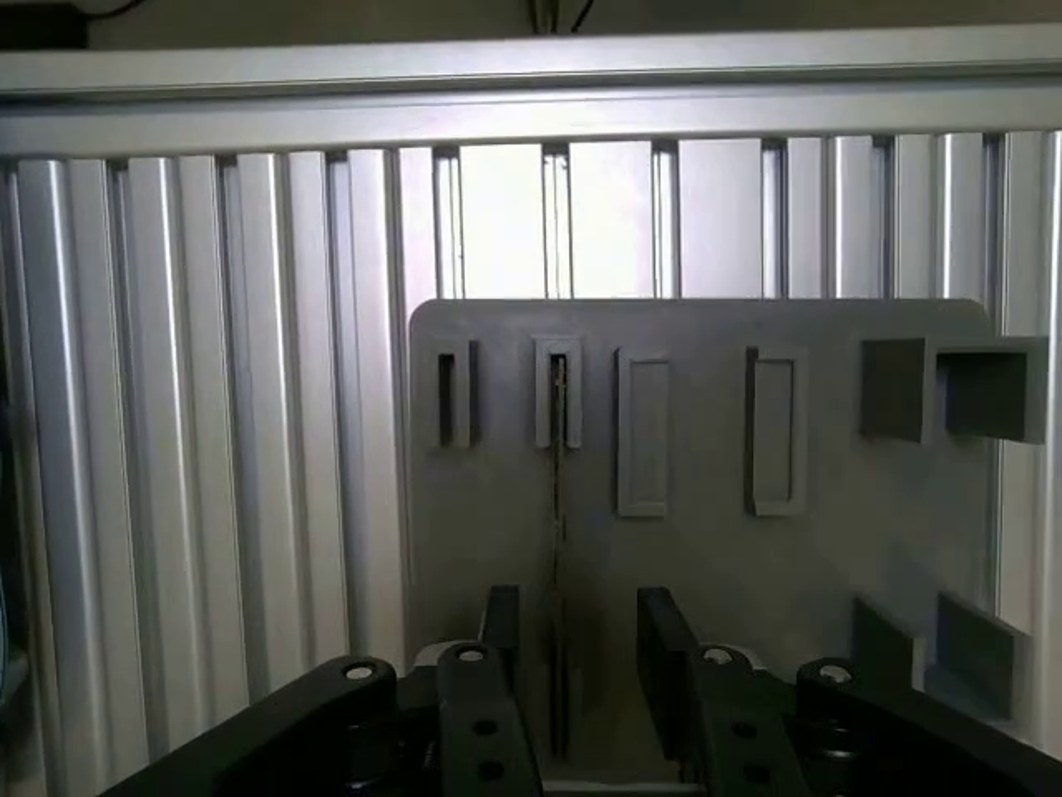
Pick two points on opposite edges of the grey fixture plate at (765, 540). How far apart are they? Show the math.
True size ≈ 21.2 cm
Edge pixels: (409, 539), (988, 539)
Apparent size = 988 − 409 = 579 px
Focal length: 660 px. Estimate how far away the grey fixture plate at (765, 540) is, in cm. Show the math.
Depth = focal length × true size ÷ apparent size = 660 × 21.2 ÷ 579 = 24.2 cm
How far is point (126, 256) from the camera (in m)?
0.242
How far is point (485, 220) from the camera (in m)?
0.237
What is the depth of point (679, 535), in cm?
23.4
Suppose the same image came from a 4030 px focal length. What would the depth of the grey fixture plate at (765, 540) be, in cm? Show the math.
Depth = focal length × true size ÷ apparent size = 4030 × 21.2 ÷ 579 = 147.6 cm
